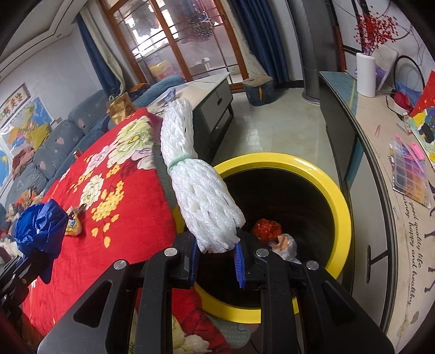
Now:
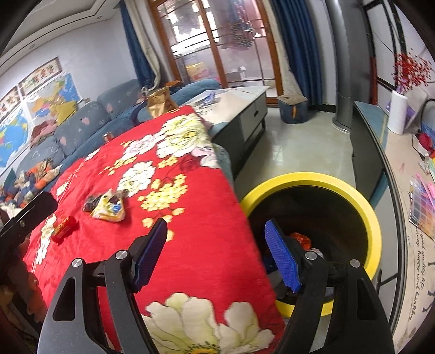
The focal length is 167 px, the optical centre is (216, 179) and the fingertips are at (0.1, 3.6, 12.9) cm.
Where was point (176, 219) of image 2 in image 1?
[113, 225]
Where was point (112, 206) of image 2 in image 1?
[70, 222]
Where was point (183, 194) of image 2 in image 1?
[120, 200]
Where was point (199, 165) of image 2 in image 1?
[136, 168]
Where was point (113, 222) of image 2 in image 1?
[74, 237]
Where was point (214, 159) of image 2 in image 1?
[149, 160]
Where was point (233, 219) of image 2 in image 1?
[156, 219]
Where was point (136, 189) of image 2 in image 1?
[91, 202]
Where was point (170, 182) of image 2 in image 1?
[113, 190]
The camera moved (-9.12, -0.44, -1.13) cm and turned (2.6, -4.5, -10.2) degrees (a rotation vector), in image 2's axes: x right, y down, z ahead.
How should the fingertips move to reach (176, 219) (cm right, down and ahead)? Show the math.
Match in image 1: (113, 225)
Lens distortion: too large to triangulate
Depth ≈ 22.9 cm
Right of the camera ≈ -5.6 cm
Down from the camera ≈ 5.7 cm
From the fingertips = (right, down, depth) - fingertips = (-5.6, 5.7, 22.9) - (0.1, 3.6, 12.9) = (-5.7, 2.1, 10.0) cm
Between the fingers? no
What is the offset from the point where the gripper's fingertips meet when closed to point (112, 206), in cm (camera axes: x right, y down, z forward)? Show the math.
Match in image 1: (70, 222)
Lens distortion: too large to triangulate
Depth ≈ 25.1 cm
Right of the camera ≈ -18.2 cm
Down from the camera ≈ 4.9 cm
From the fingertips = (right, down, depth) - fingertips = (-18.2, 4.9, 25.1) - (0.1, 3.6, 12.9) = (-18.3, 1.3, 12.2) cm
Between the fingers? no
